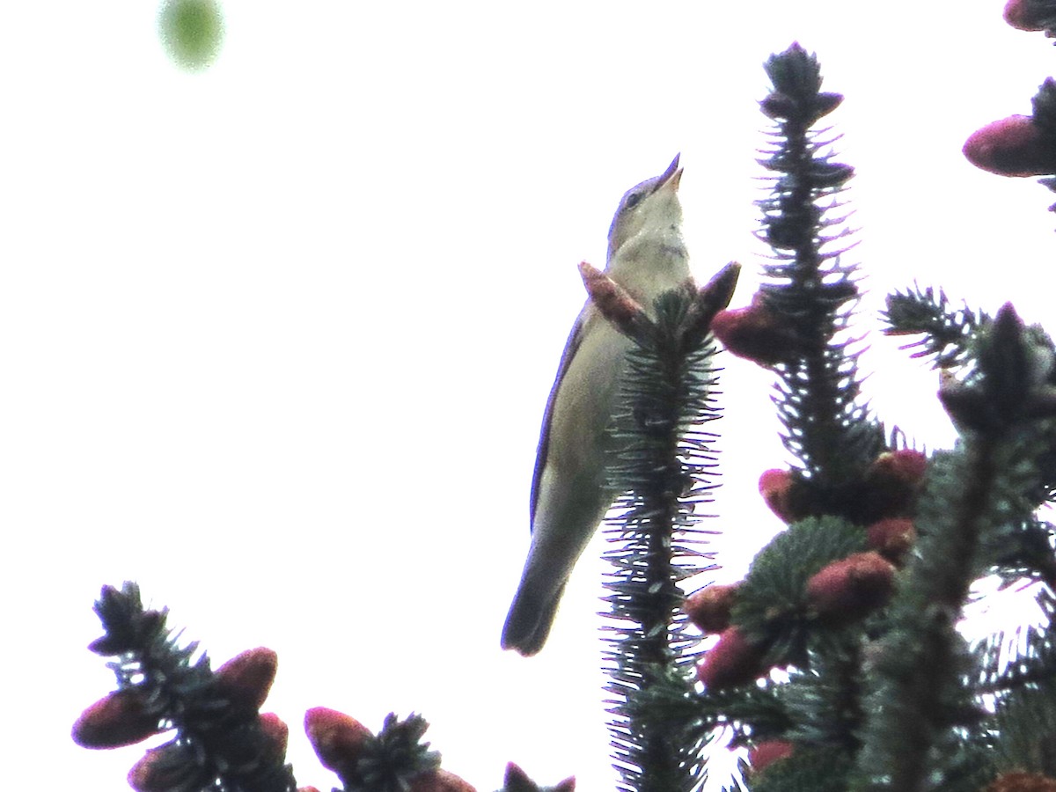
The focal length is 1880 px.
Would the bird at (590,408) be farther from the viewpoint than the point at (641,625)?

Yes

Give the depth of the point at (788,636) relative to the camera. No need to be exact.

9 in

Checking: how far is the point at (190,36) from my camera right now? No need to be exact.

10 in

